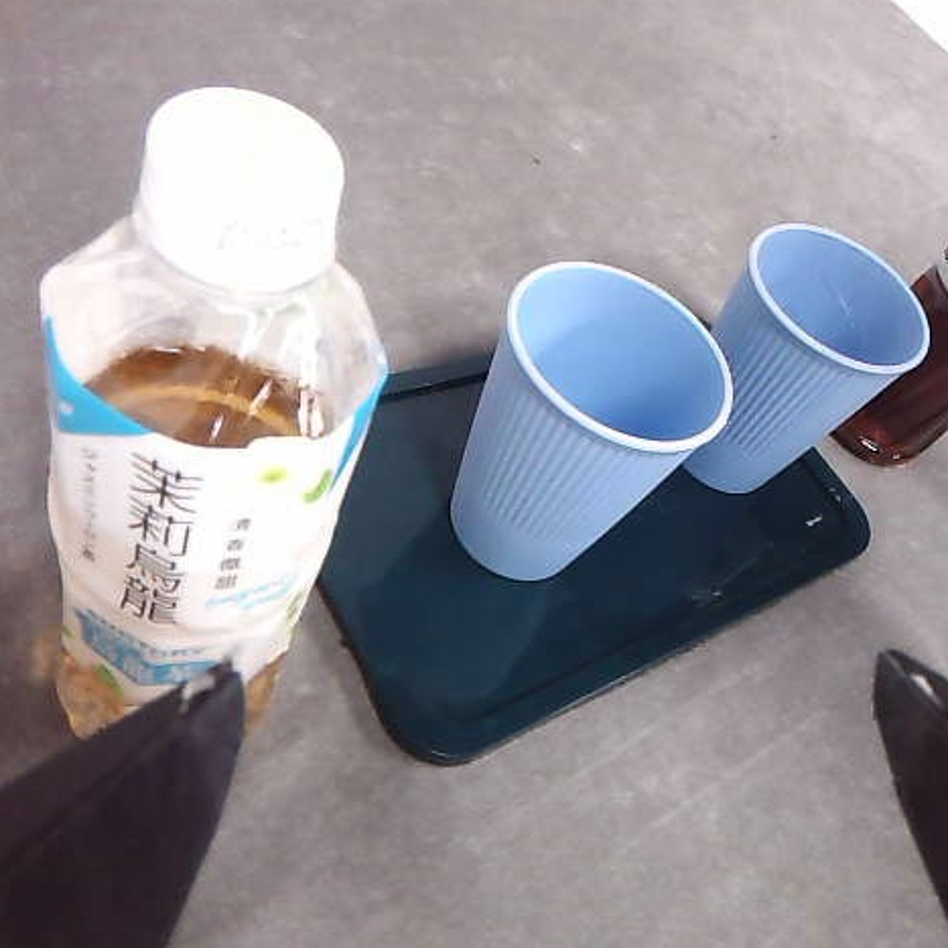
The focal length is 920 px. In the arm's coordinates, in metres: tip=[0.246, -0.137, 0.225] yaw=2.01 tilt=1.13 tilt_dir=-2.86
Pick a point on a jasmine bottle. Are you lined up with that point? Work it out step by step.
Jasmine bottle: pixel (201, 421)
Going straight down, the gripper lands: below the image
Error right in the image: about -0.060 m
Error up in the image: about 0.054 m
Image right, in the arm's axes = (cos(yaw), sin(yaw)) = (cos(2.01), sin(2.01)) = (-0.425, 0.905)
Image up, in the arm's axes = (-sin(yaw), cos(yaw)) = (-0.905, -0.425)
Move = error right * image right + error up * image up = -0.060 * (-0.425, 0.905) + 0.054 * (-0.905, -0.425) = (-0.023, -0.077) m
New position = tip + move = (0.246, -0.137) + (-0.023, -0.077) = (0.223, -0.214) m
Distance to move = sqrt((-0.023)^2 + (-0.077)^2) = 0.080 m
Lined up (within 0.02 m)? 0.080 >= 0.02, so no
